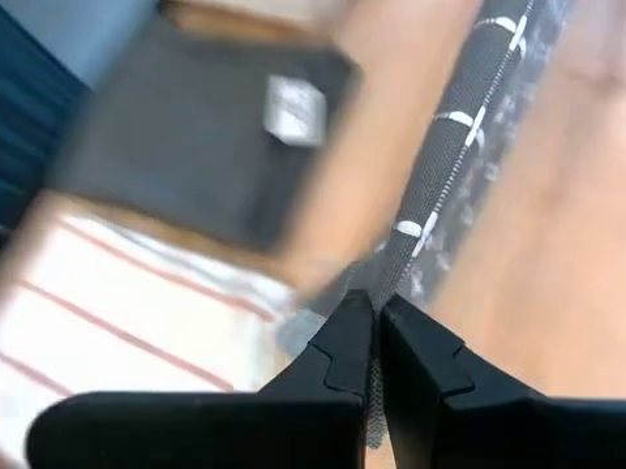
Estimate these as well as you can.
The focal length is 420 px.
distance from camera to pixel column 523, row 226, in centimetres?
30.5

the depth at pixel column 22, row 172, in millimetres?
440

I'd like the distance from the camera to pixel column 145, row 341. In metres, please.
0.324

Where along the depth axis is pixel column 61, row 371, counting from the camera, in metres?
0.327

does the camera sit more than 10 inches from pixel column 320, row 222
Yes

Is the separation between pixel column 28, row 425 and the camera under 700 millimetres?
Yes

